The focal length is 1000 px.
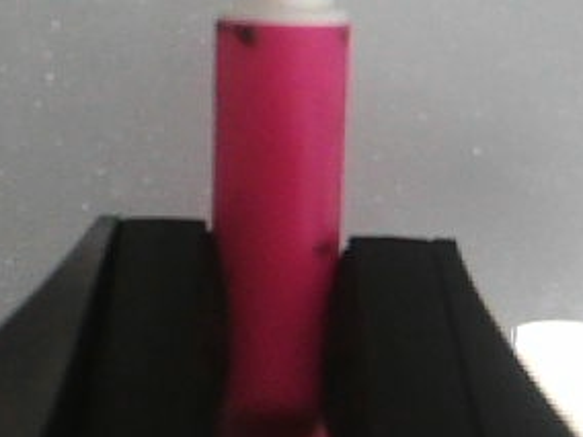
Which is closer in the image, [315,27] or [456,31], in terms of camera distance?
[315,27]

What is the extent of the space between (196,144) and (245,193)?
0.044 metres

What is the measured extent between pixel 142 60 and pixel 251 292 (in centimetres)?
5.0

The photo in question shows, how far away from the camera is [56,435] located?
8.1 cm

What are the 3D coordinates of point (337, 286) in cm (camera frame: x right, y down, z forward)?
(0.5, 0.7, 11.2)

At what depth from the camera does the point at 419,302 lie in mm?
103

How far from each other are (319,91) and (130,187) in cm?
5.5

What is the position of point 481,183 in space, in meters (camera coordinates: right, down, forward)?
(0.029, -0.005, 0.153)

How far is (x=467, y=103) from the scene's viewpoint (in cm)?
14.9

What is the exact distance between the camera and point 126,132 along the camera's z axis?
0.148 metres

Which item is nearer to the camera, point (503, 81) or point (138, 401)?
point (138, 401)

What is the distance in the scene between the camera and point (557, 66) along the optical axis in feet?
0.486

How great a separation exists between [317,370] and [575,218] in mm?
60

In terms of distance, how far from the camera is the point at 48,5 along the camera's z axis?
0.466 feet

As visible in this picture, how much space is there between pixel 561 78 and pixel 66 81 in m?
0.073

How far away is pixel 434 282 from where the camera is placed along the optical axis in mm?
106

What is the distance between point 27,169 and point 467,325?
76 millimetres

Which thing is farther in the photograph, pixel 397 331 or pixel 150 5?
pixel 150 5

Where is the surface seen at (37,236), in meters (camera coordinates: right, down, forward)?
(-0.038, 0.003, 0.151)

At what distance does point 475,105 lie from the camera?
5.87 inches

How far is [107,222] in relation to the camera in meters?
0.114
